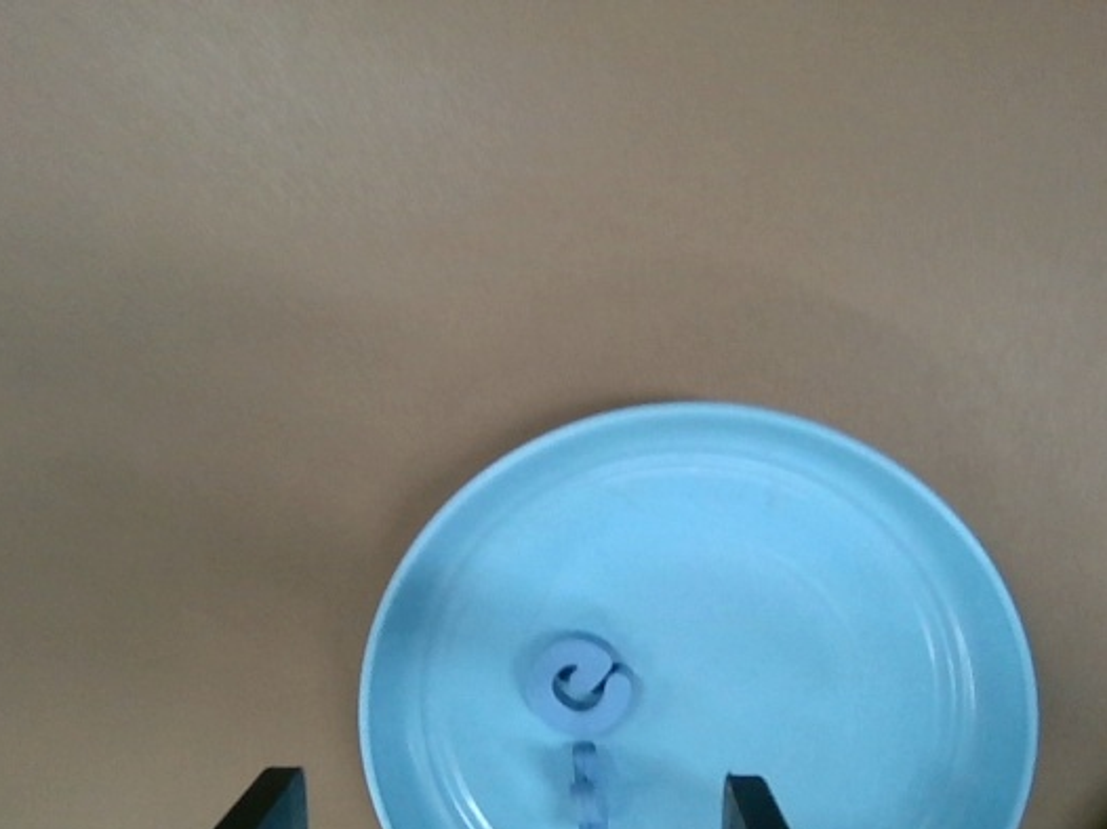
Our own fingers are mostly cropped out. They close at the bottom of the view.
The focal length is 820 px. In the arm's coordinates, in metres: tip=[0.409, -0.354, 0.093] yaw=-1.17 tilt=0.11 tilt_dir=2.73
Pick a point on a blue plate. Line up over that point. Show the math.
Blue plate: at (853, 546)
Where the gripper would land: (555, 668)
Error right in the picture: about 0.090 m
Error up in the picture: about 0.037 m
Picture right, in the arm's axes = (cos(yaw), sin(yaw)) = (cos(-1.17), sin(-1.17)) = (0.390, -0.921)
Picture up, in the arm's axes = (-sin(yaw), cos(yaw)) = (0.921, 0.390)
Move = error right * picture right + error up * picture up = 0.090 * (0.390, -0.921) + 0.037 * (0.921, 0.390) = (0.069, -0.068) m
New position = tip + move = (0.409, -0.354) + (0.069, -0.068) = (0.478, -0.422) m
Length of the move = sqrt(0.069^2 + (-0.068)^2) = 0.097 m
Lined up to begin with (within 0.02 m)? 0.097 >= 0.02, so no
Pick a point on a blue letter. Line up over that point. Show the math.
Blue letter: at (581, 686)
Where the gripper would land: (555, 668)
Error right in the picture: about 0.008 m
Error up in the picture: about -0.007 m
Picture right, in the arm's axes = (cos(yaw), sin(yaw)) = (cos(-1.17), sin(-1.17)) = (0.390, -0.921)
Picture up, in the arm's axes = (-sin(yaw), cos(yaw)) = (0.921, 0.390)
Move = error right * picture right + error up * picture up = 0.008 * (0.390, -0.921) + (-0.007) * (0.921, 0.390) = (-0.003, -0.010) m
New position = tip + move = (0.409, -0.354) + (-0.003, -0.010) = (0.406, -0.364) m
Length of the move = sqrt((-0.003)^2 + (-0.010)^2) = 0.010 m
Lined up to begin with (within 0.02 m)? 0.010 < 0.02, so yes
